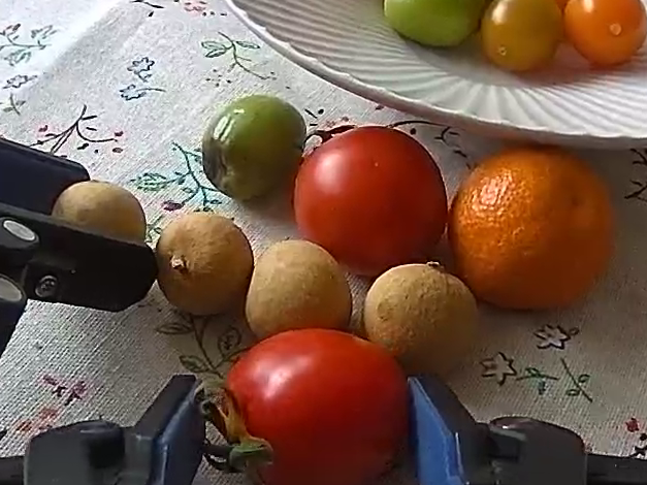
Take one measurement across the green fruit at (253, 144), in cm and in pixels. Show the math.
Physical size: about 3.1 cm
Opposite edges: (231, 197), (273, 96)
Size in the image = sqrt((273 - 231)^2 + (197 - 96)^2) = 109 px
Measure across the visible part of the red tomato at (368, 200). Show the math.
Physical size: about 3.8 cm
Opposite edges: (297, 223), (442, 178)
Size in the image = sqrt((442 - 297)^2 + (223 - 178)^2) = 152 px
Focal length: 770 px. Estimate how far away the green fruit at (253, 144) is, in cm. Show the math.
Distance from the camera = focal length * physical size / size in the image = 770 * 3.1 / 109 = 21.9 cm
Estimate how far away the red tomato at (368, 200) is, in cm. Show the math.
Distance from the camera = focal length * physical size / size in the image = 770 * 3.8 / 152 = 19.2 cm
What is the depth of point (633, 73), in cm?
24.2
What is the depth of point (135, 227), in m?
0.181
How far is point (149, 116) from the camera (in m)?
0.248
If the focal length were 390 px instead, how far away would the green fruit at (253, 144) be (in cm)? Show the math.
Distance from the camera = focal length * physical size / size in the image = 390 * 3.1 / 109 = 11.1 cm
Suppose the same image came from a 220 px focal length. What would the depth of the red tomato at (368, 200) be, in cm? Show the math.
Distance from the camera = focal length * physical size / size in the image = 220 * 3.8 / 152 = 5.5 cm
